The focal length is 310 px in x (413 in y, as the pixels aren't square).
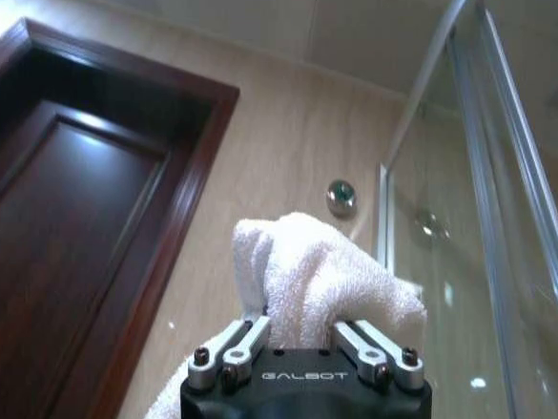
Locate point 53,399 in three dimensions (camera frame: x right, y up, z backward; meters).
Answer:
(-0.513, -0.324, -0.697)

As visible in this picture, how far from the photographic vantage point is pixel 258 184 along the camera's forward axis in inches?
37.20

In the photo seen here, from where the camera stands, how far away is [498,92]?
20.50 inches

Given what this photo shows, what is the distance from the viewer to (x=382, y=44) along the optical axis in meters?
1.128

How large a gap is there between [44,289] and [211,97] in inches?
25.62

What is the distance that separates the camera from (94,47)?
1116mm

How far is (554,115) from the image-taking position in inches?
33.39

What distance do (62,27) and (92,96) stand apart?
0.258m

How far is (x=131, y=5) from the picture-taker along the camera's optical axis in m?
1.267

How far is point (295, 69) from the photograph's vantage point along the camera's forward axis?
123.3 centimetres

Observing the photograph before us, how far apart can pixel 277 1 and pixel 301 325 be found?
113.8 cm

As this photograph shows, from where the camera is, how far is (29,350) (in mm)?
741

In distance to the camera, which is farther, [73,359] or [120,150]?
[120,150]

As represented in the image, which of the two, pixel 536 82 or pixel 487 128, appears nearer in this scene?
pixel 487 128

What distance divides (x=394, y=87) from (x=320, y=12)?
35.7 cm

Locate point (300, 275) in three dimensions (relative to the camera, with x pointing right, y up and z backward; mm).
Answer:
(13, -30, -190)
